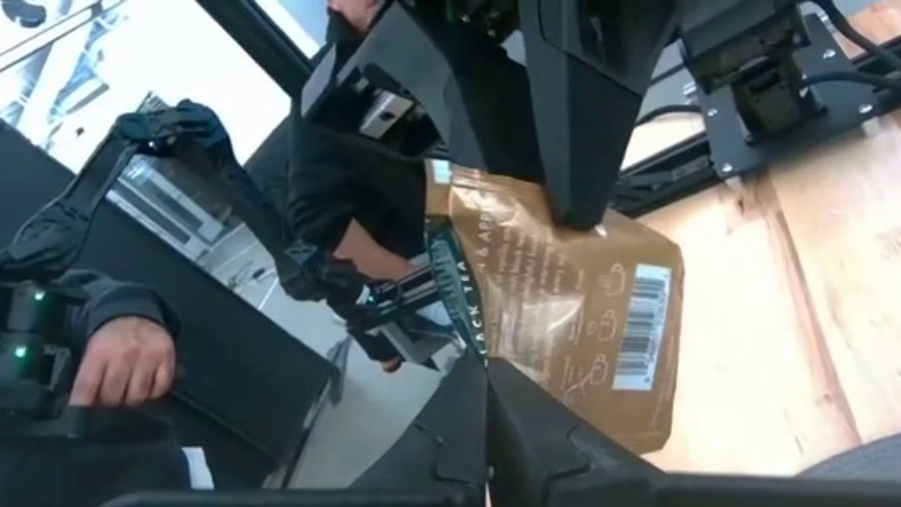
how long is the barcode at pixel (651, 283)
31 millimetres

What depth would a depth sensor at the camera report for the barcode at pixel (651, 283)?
128 millimetres

